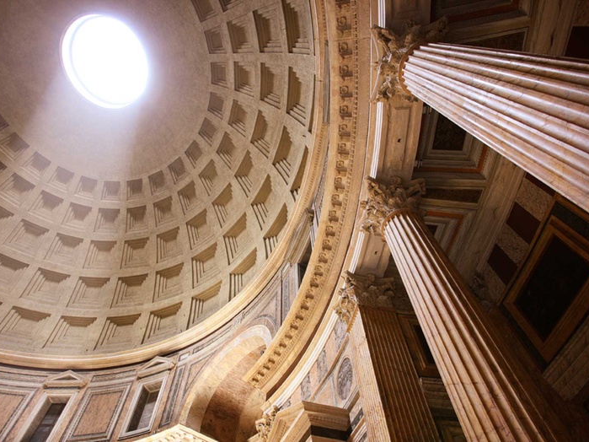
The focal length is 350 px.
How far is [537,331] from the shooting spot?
7101 mm

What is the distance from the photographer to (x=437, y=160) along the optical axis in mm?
7185

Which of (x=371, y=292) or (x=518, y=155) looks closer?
(x=518, y=155)

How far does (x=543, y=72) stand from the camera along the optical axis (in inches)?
119

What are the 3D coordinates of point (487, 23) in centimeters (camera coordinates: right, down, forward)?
(302, -311, 572)

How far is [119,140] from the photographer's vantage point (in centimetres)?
1981

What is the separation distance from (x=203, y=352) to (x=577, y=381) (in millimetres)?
11052

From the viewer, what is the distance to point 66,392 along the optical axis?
1372 cm

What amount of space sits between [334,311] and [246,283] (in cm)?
748

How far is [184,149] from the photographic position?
1903cm

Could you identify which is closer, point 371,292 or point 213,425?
point 371,292

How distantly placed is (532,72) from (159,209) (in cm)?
1924

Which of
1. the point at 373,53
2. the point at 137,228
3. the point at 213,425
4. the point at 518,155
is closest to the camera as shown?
the point at 518,155

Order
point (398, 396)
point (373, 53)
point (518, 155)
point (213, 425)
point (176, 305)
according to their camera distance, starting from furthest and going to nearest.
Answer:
point (176, 305) → point (213, 425) → point (373, 53) → point (398, 396) → point (518, 155)

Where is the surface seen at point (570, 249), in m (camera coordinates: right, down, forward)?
(4.87, 0.50, 6.50)

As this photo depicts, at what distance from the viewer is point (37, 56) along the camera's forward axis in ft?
58.7

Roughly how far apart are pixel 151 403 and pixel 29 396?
5.01 metres

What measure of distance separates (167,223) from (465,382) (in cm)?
1800

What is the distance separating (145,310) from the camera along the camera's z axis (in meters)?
16.7

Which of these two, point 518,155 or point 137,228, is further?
point 137,228

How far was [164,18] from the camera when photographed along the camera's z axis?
658 inches

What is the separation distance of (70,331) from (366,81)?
57.0 feet

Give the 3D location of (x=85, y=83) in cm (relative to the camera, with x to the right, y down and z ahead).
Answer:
(-1224, -806, 1997)
